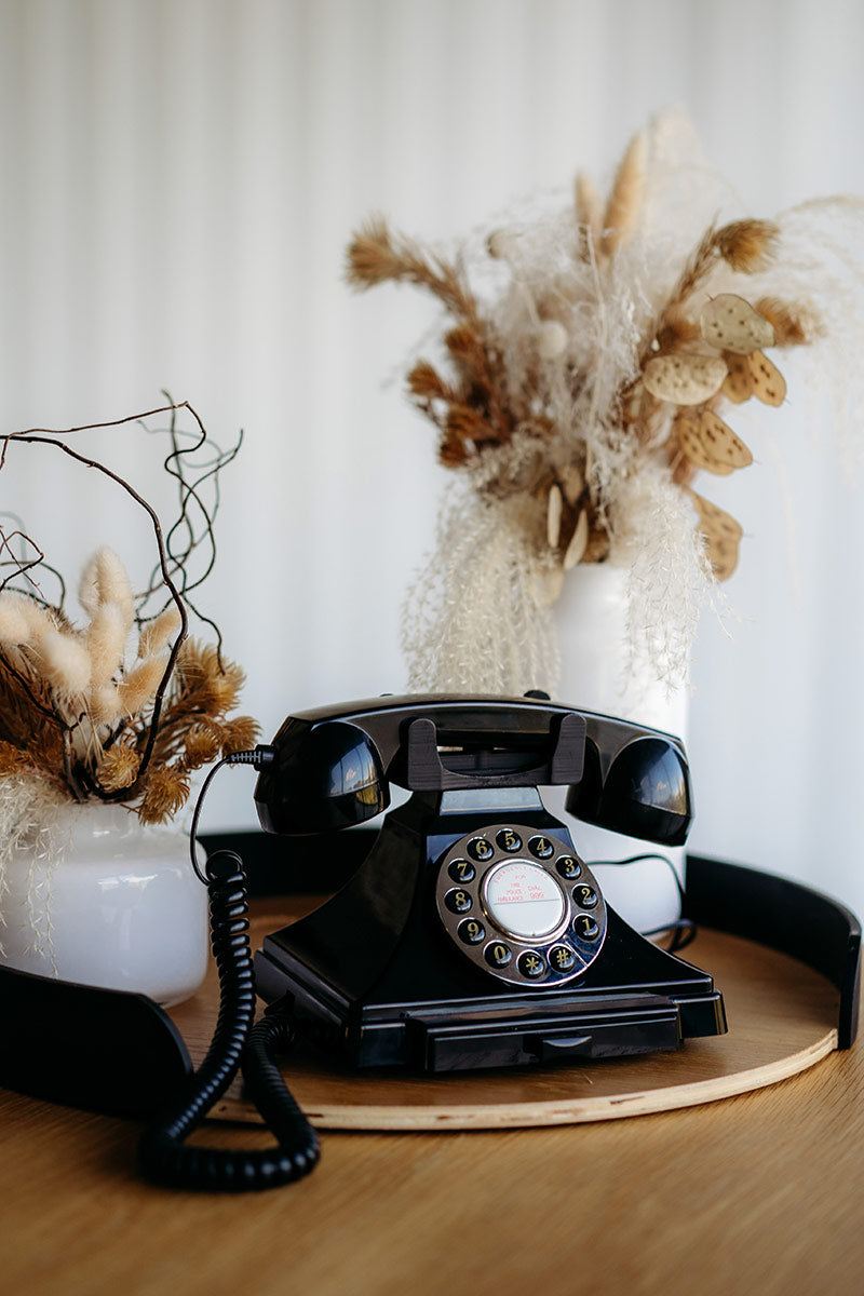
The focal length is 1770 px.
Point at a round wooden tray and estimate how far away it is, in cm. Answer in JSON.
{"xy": [580, 1090], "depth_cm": 79.2}
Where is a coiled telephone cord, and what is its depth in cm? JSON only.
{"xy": [232, 1056], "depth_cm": 77.5}
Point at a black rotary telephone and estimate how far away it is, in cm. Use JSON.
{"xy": [440, 913], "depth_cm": 82.2}
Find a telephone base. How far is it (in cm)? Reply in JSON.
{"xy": [488, 1023], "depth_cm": 79.4}
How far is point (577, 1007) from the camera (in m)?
0.81
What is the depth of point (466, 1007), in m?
0.80
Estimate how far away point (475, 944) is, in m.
0.81
